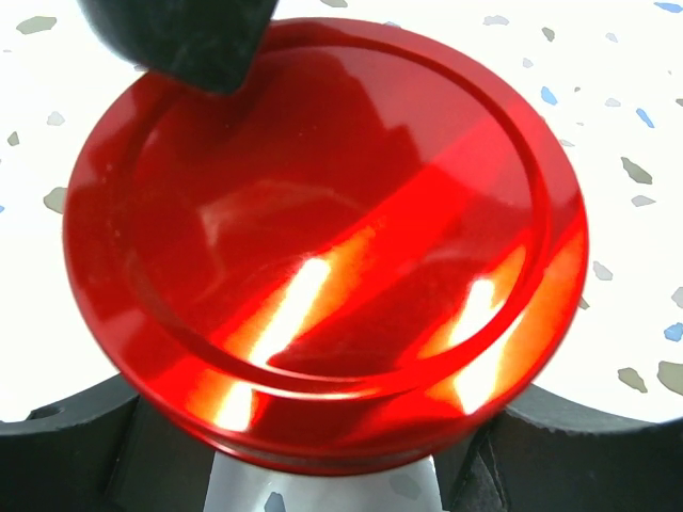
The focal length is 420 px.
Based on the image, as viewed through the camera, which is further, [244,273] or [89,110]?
[89,110]

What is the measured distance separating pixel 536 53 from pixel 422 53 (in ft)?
0.826

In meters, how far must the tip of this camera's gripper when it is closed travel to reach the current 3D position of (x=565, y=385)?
0.099

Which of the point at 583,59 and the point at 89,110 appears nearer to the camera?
the point at 89,110

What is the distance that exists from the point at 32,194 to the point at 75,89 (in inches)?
2.70

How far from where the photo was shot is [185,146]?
53 mm

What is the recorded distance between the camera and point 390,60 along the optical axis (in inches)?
2.42

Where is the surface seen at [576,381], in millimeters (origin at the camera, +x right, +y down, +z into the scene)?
(92, 49, 165)

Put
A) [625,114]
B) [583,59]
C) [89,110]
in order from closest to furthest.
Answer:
[89,110] < [625,114] < [583,59]

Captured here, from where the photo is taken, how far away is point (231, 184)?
53mm

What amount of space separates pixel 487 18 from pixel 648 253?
18.4 cm

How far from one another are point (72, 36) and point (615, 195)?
12.25 inches

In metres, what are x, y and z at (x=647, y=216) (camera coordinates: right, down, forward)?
(0.151, -0.022, 0.208)

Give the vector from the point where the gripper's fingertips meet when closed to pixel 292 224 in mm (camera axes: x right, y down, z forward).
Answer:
(1, -29, -97)

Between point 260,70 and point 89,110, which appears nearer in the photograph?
point 260,70

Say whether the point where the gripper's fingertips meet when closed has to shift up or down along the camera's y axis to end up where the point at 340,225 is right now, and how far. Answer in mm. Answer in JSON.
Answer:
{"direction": "up", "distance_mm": 29}

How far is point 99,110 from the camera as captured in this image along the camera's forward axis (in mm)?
211

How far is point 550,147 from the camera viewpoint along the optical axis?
55 mm

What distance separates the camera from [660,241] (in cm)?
20.1

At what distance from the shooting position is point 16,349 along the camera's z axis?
153 mm

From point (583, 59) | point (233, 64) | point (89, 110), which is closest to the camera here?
point (233, 64)

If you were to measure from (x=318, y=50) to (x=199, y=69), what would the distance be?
2.4 centimetres

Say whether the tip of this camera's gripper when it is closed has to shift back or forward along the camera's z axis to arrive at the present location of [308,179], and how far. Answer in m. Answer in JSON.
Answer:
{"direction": "back", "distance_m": 0.094}

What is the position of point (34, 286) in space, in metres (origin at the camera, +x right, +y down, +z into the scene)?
(-0.126, 0.011, 0.165)

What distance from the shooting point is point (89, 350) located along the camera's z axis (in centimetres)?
15.5

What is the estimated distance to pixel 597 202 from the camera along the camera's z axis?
21.0 centimetres
